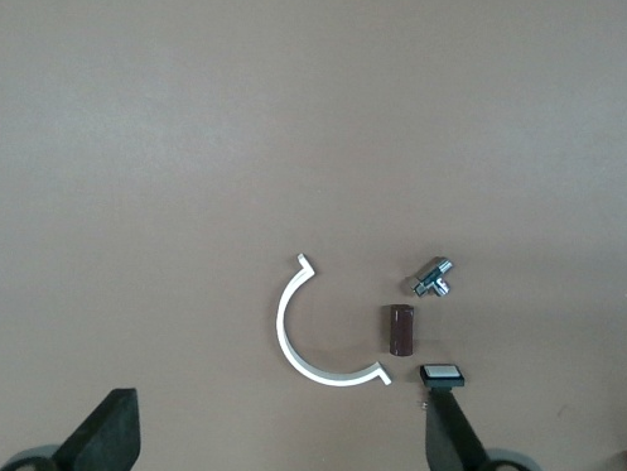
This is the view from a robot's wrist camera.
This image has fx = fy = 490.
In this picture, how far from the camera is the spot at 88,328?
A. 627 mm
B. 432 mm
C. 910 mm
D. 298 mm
A
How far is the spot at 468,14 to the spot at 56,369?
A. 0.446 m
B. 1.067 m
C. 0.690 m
C
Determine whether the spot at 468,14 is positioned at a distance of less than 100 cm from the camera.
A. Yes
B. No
A
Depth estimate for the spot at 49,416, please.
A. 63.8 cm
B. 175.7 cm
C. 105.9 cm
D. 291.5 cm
A
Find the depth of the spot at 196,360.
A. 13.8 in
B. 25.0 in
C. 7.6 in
B
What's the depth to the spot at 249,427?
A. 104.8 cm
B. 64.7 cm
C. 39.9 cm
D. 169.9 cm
B
